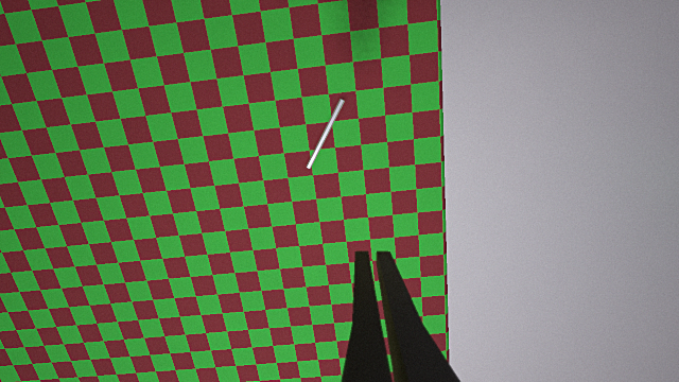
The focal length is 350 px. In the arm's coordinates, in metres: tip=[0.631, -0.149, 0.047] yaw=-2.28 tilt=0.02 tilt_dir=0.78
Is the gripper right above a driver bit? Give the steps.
Driver bit: pixel (325, 134)
Spot straight below the gripper: (360, 166)
Gap right in the image ≈ -0.025 m
Gap up in the image ≈ 0.022 m
Image right, in the arm's axes = (cos(yaw), sin(yaw)) = (cos(-2.28), sin(-2.28)) = (-0.651, -0.759)
Image up, in the arm's axes = (-sin(yaw), cos(yaw)) = (0.759, -0.651)
Move = gap right * image right + gap up * image up = -0.025 * (-0.651, -0.759) + 0.022 * (0.759, -0.651) = (0.033, 0.005) m
New position = tip + move = (0.631, -0.149) + (0.033, 0.005) = (0.664, -0.144) m
Distance to move = sqrt(0.033^2 + 0.005^2) = 0.033 m
Lined up (within 0.02 m)? 0.033 >= 0.02, so no
